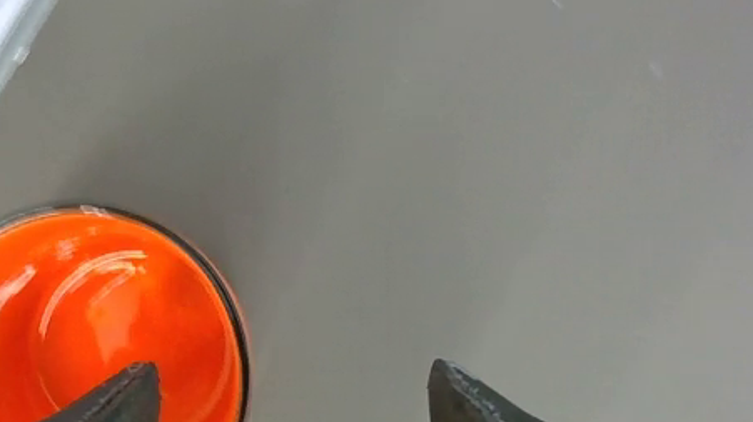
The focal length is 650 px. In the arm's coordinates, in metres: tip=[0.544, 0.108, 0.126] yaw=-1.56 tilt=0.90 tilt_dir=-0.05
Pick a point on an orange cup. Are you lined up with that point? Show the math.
Orange cup: at (69, 294)
Spot straight below the gripper: (273, 353)
Offset right in the image ≈ -0.076 m
Offset up in the image ≈ 0.022 m
Image right, in the arm's axes = (cos(yaw), sin(yaw)) = (cos(-1.56), sin(-1.56)) = (0.011, -1.000)
Image up, in the arm's axes = (-sin(yaw), cos(yaw)) = (1.000, 0.011)
Move = offset right · image right + offset up · image up = -0.076 · (0.011, -1.000) + 0.022 · (1.000, 0.011) = (0.021, 0.076) m
Goal = tip + move = (0.544, 0.108) + (0.021, 0.076) = (0.565, 0.184) m
Length of the move = √(0.021² + 0.076²) = 0.079 m
Lined up (within 0.02 m)? 0.079 ≥ 0.02, so no
